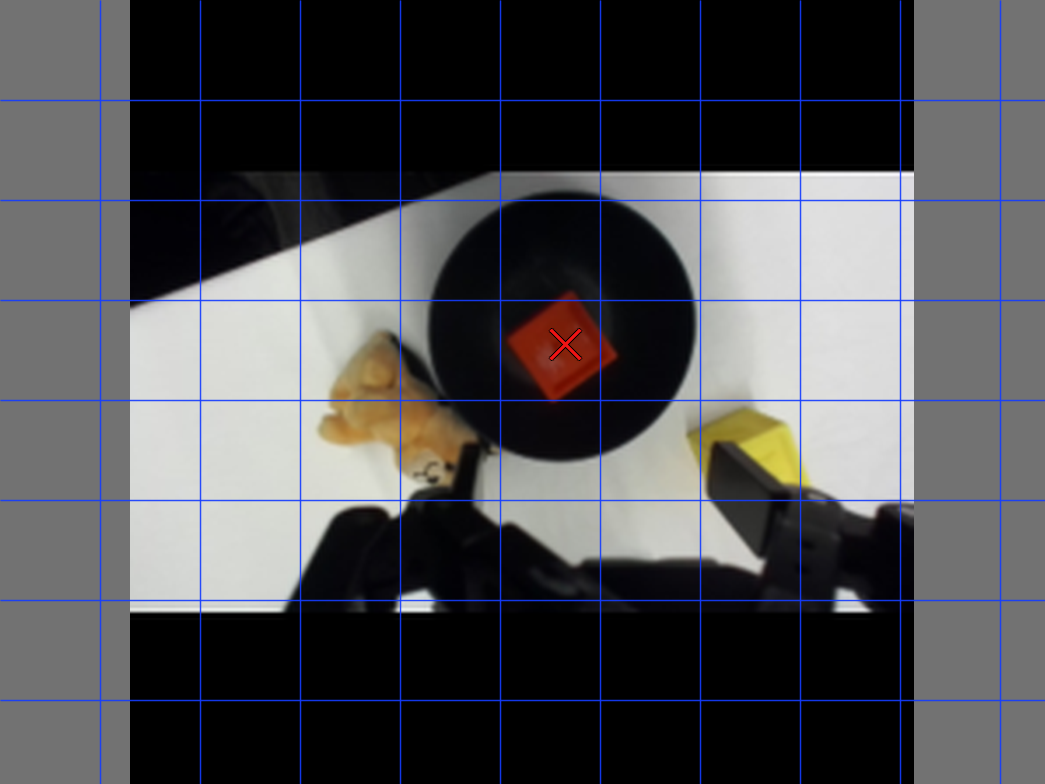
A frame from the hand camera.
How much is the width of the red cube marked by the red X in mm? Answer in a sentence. My estimate is 61 millimetres.
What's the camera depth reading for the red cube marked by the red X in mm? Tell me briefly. Close to 328 millimetres.
